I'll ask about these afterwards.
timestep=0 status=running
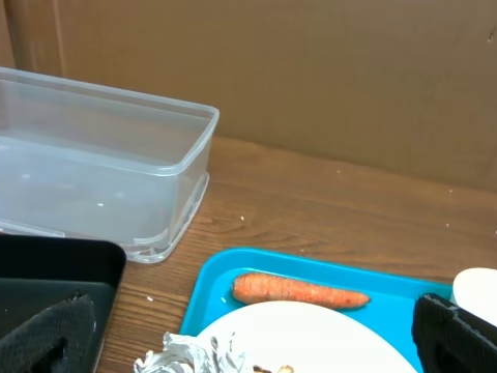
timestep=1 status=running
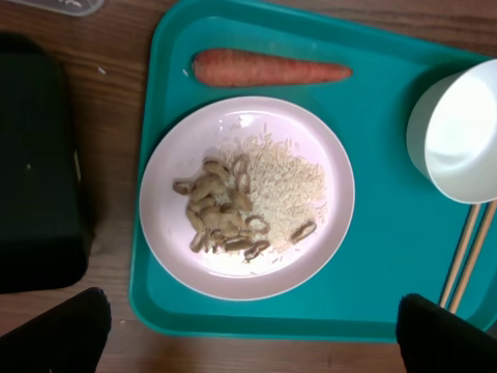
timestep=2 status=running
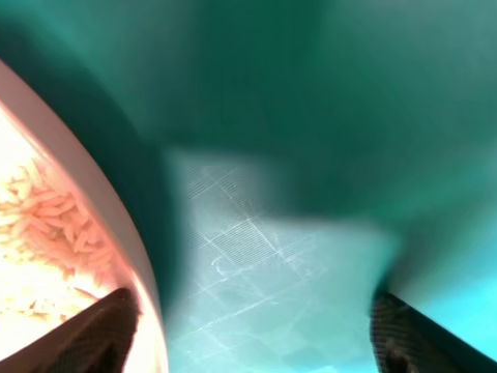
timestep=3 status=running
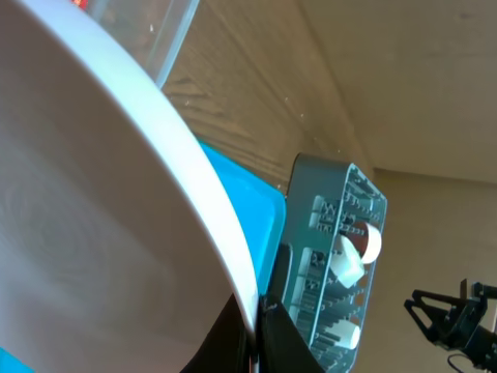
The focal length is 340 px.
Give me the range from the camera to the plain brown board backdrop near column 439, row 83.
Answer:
About 0.652 meters from the camera.
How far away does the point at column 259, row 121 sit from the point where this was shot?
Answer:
0.505 meters or so.
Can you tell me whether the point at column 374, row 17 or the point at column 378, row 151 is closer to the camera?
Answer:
The point at column 374, row 17 is the nearer one.
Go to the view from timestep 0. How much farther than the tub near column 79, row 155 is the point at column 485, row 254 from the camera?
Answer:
My estimate is 0.146 meters.
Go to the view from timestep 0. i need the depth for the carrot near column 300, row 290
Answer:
0.293 meters from the camera.
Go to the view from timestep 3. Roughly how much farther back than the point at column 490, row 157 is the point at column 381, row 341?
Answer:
The gap is 0.206 meters.
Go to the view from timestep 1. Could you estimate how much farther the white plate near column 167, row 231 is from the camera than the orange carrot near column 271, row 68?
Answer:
The white plate near column 167, row 231 sits 0.044 meters further back.
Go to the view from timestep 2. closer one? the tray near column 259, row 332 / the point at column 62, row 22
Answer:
That's the point at column 62, row 22.
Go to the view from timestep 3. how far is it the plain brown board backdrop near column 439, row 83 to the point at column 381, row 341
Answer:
approx 0.823 meters
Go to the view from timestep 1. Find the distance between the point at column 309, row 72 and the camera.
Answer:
Roughly 0.263 meters.
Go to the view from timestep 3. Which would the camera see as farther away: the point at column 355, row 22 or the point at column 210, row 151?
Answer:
The point at column 355, row 22 is further away.
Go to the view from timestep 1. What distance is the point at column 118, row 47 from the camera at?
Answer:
It's 0.258 meters away.
